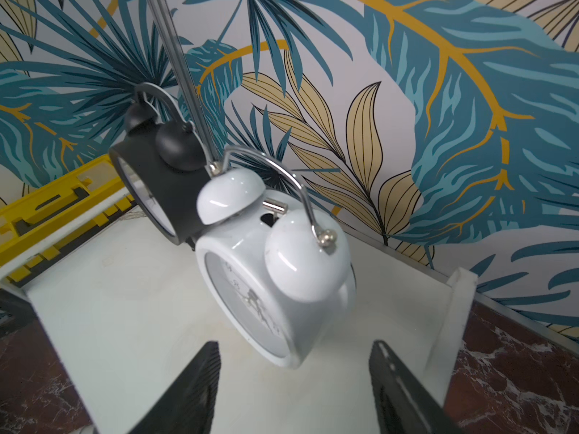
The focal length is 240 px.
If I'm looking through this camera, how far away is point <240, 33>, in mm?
527 millimeters
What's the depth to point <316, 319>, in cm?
10.6 centimeters
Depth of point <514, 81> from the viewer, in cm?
30.8 centimeters
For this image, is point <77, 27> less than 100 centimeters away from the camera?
yep
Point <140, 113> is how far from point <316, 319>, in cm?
18.5 centimeters
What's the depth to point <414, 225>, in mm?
534 millimeters
